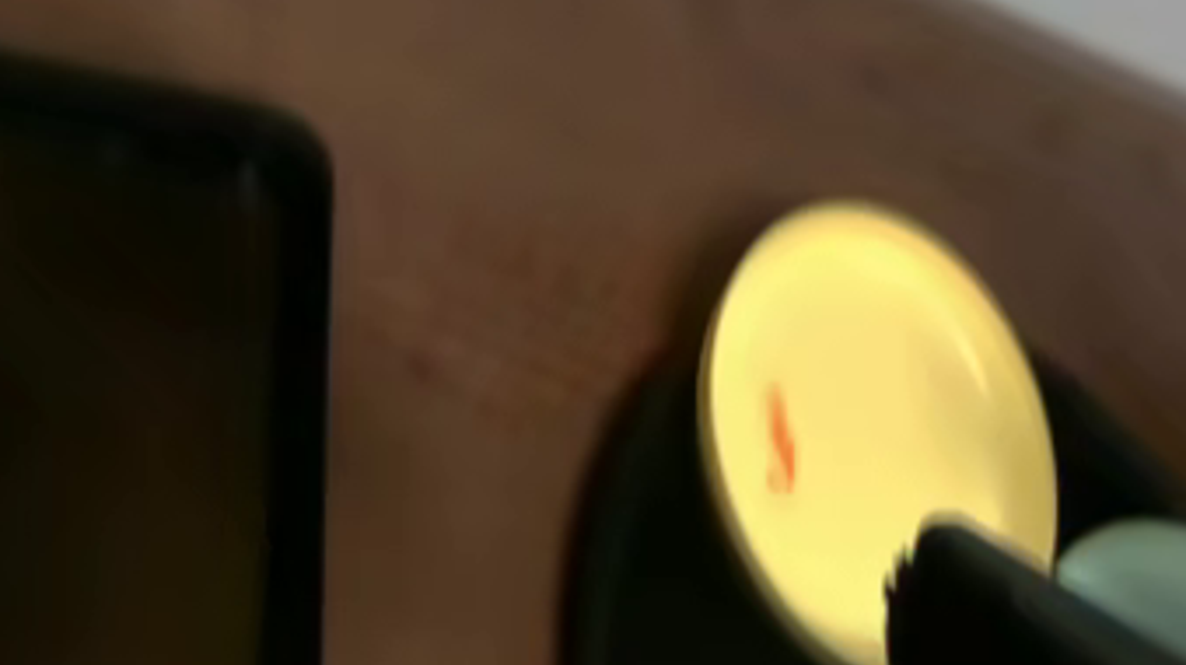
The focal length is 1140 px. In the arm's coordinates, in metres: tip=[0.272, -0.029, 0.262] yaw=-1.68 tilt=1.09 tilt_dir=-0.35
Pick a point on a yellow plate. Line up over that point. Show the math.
Yellow plate: at (872, 418)
Going straight down, the gripper lands: below the picture
Gap right in the picture ≈ 0.315 m
Gap up in the picture ≈ 0.152 m
Picture right, in the arm's axes = (cos(yaw), sin(yaw)) = (cos(-1.68), sin(-1.68)) = (-0.109, -0.994)
Picture up, in the arm's axes = (-sin(yaw), cos(yaw)) = (0.994, -0.109)
Move = gap right * picture right + gap up * picture up = 0.315 * (-0.109, -0.994) + 0.152 * (0.994, -0.109) = (0.117, -0.330) m
New position = tip + move = (0.272, -0.029) + (0.117, -0.330) = (0.389, -0.359) m
Distance to move = sqrt(0.117^2 + (-0.330)^2) = 0.350 m
Lined up already (within 0.02 m)? 0.350 >= 0.02, so no
